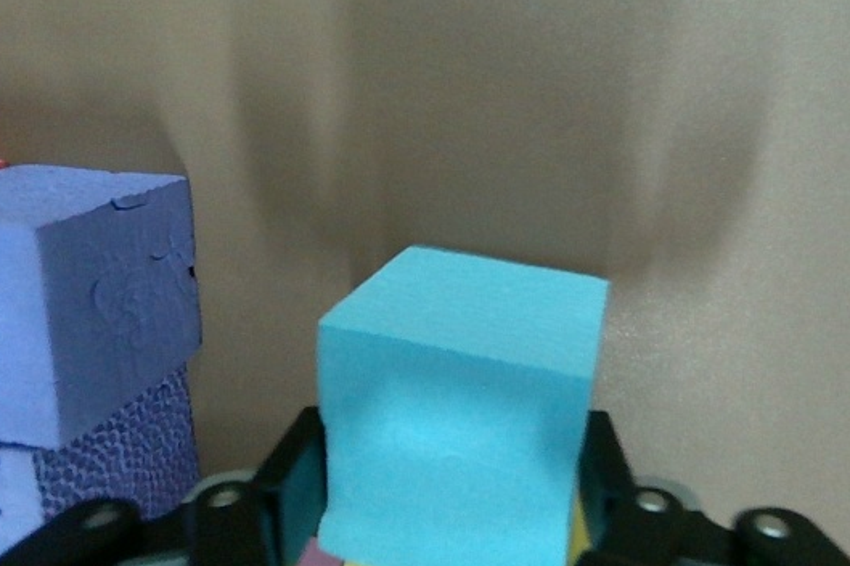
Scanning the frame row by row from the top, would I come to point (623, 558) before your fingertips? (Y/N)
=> N
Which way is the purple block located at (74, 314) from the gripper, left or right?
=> Left
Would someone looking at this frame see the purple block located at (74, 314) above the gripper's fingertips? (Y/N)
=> Y
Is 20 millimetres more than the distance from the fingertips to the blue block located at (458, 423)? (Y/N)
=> N
